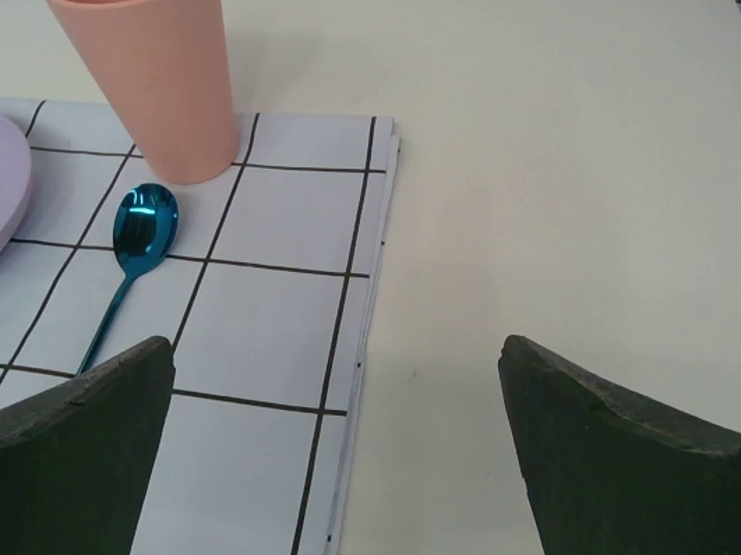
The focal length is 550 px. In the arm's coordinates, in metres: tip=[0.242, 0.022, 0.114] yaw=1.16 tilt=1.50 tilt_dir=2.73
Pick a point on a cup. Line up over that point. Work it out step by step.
Cup: at (137, 11)
Going straight down, the gripper lands at: (354, 470)
Gap right in the image ≈ -0.091 m
Gap up in the image ≈ 0.173 m
Image right, in the arm's axes = (cos(yaw), sin(yaw)) = (cos(1.16), sin(1.16)) = (0.399, 0.917)
Image up, in the arm's axes = (-sin(yaw), cos(yaw)) = (-0.917, 0.399)
Move = gap right · image right + gap up · image up = -0.091 · (0.399, 0.917) + 0.173 · (-0.917, 0.399) = (-0.195, -0.014) m
Goal = tip + move = (0.242, 0.022) + (-0.195, -0.014) = (0.047, 0.008) m
Length of the move = √((-0.195)² + (-0.014)²) = 0.196 m
Lined up before moving (within 0.02 m)? 0.196 ≥ 0.02, so no
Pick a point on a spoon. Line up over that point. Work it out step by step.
Spoon: at (147, 218)
Going straight down, the gripper lands at: (354, 470)
Gap right in the image ≈ -0.113 m
Gap up in the image ≈ 0.135 m
Image right, in the arm's axes = (cos(yaw), sin(yaw)) = (cos(1.16), sin(1.16)) = (0.399, 0.917)
Image up, in the arm's axes = (-sin(yaw), cos(yaw)) = (-0.917, 0.399)
Move = gap right · image right + gap up · image up = -0.113 · (0.399, 0.917) + 0.135 · (-0.917, 0.399) = (-0.169, -0.050) m
Goal = tip + move = (0.242, 0.022) + (-0.169, -0.050) = (0.073, -0.028) m
Length of the move = √((-0.169)² + (-0.050)²) = 0.176 m
Lined up before moving (within 0.02 m)? 0.176 ≥ 0.02, so no
